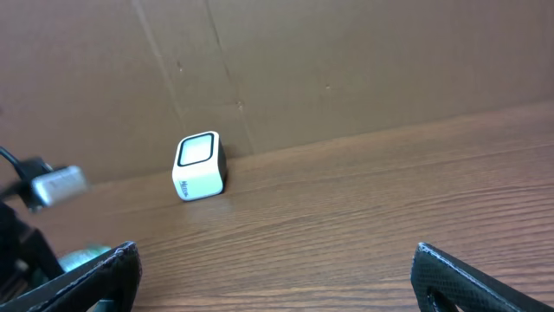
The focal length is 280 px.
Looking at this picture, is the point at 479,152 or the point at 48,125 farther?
the point at 48,125

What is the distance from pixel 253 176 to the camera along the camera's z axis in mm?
563

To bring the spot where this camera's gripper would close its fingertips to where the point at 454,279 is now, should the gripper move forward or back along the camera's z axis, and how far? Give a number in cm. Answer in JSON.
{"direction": "back", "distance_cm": 2.2}

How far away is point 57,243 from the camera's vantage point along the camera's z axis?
520 millimetres

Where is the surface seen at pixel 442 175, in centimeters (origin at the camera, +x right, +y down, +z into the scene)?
(25.1, 3.1, 41.5)

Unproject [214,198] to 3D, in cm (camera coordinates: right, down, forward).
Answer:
(-11.2, 8.0, 52.2)

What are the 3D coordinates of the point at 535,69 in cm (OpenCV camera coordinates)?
(49.2, -16.0, 52.5)

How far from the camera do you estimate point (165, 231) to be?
1.514ft

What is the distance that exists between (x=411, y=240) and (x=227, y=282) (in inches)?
8.72

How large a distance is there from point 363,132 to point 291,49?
0.23m

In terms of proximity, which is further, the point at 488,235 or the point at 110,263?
the point at 488,235

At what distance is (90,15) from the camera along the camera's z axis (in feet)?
1.87

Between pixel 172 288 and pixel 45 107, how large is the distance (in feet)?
2.01

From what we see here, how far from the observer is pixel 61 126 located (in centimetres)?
69.8

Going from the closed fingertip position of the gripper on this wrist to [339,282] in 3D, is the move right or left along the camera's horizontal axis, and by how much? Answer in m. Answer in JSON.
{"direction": "right", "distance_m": 0.069}

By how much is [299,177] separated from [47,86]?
63.1cm

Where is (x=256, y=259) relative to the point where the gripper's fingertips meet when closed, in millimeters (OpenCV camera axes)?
(-22, 98, 261)

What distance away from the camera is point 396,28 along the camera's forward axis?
521mm

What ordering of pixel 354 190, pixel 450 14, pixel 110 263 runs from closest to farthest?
pixel 110 263, pixel 354 190, pixel 450 14

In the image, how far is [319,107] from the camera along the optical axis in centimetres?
60.1

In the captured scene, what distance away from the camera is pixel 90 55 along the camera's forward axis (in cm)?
60.7

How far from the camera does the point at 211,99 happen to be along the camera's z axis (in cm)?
62.1

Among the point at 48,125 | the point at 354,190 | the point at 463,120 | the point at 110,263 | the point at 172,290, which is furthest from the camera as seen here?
the point at 48,125

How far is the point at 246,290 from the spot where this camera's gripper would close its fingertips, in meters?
0.25

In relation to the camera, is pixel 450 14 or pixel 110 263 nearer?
pixel 110 263

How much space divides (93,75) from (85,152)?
215 millimetres

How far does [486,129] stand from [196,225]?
1.760 feet
